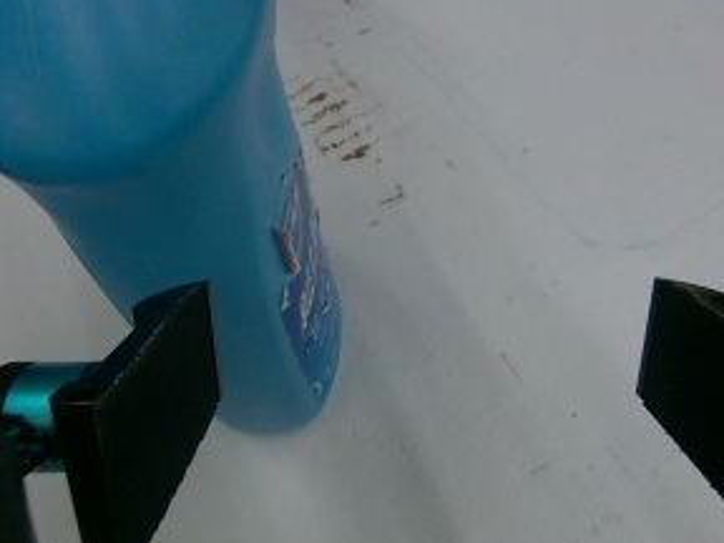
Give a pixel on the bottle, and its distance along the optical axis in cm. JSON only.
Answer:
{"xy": [152, 139], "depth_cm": 9.7}

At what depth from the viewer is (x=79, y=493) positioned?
6.7 cm

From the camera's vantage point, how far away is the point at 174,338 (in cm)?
8.9

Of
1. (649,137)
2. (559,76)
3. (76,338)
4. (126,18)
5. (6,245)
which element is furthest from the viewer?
(559,76)

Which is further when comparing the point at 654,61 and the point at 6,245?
the point at 654,61

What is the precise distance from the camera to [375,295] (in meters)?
0.240

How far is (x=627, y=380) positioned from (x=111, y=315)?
21.9cm

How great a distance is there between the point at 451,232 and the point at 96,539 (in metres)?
0.208

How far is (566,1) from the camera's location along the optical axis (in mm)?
337

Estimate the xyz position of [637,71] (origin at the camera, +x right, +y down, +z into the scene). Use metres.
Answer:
(0.155, -0.113, 0.305)

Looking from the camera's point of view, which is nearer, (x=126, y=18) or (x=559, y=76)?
(x=126, y=18)

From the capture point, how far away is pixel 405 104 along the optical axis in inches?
11.68

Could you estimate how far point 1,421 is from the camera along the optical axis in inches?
2.83

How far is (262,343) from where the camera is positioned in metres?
0.160

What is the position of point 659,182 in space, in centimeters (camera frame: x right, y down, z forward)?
(14.7, -4.4, 26.7)

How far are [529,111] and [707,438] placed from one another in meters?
0.238

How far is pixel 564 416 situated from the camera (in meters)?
0.212

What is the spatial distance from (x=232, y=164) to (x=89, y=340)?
158mm
